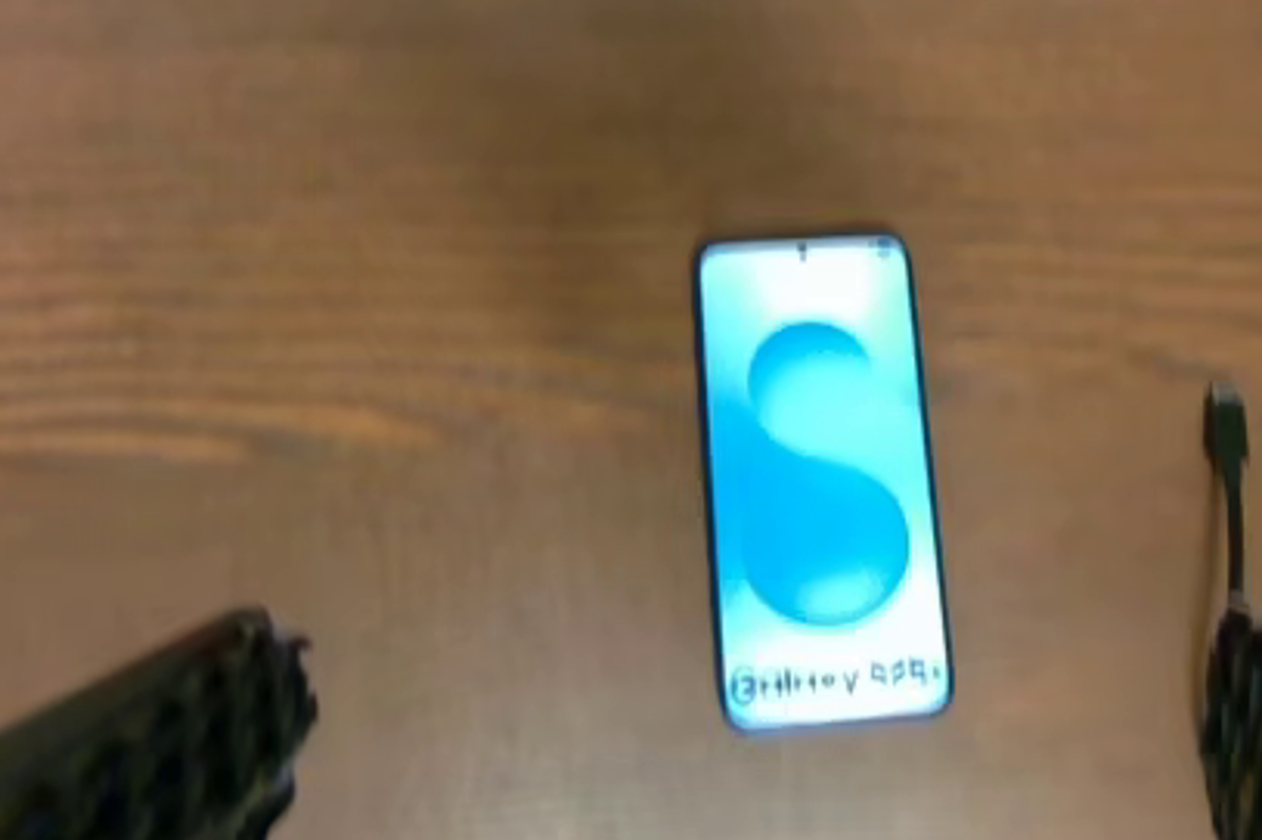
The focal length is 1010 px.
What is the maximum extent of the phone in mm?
157
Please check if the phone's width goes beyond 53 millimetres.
Yes
